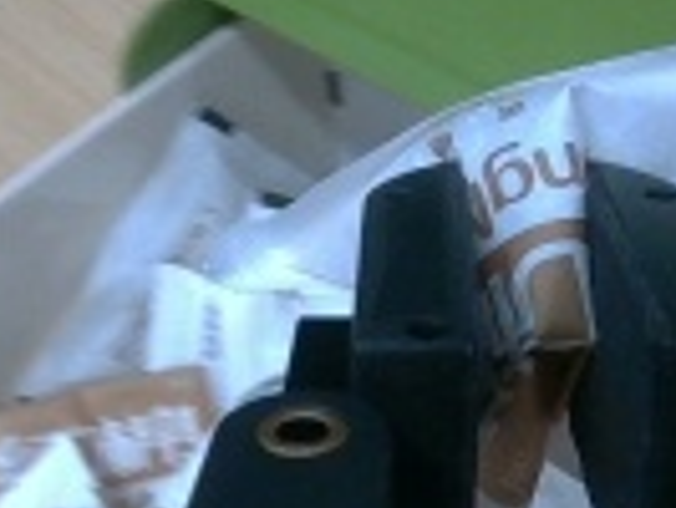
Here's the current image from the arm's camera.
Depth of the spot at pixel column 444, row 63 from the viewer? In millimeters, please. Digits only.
185
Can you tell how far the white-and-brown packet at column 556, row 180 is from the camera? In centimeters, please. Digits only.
10.6
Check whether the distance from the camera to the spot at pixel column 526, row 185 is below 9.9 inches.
yes
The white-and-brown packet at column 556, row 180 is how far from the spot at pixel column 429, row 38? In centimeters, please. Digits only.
8.9
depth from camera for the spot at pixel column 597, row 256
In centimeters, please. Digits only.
9.3
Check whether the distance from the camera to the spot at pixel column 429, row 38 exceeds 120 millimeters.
yes
